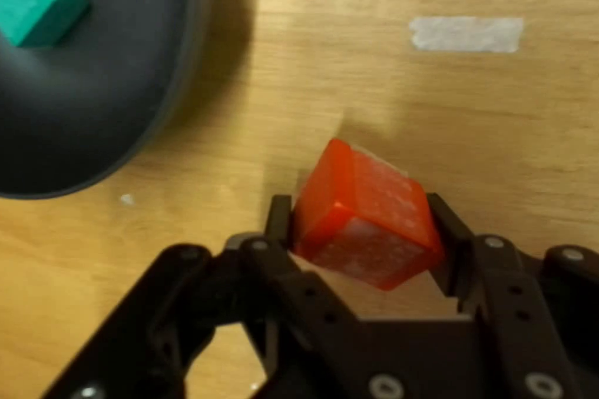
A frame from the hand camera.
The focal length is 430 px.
Q: If you push the green block located at (22, 8) toward the centre of the photo, on which side of it are you, left or right?
A: Left
Q: Pulling the round black bowl located at (48, 122) to centre it in the picture: is the trailing edge its right or left side?
A: Left
Q: If this photo were flipped upside down, would the green block located at (22, 8) appear below the orange block located at (369, 213)?
A: Yes
Q: If the items were numbered upward starting from the bottom of the picture, which of the green block located at (22, 8) or the orange block located at (369, 213) gets the larger number?
A: The green block
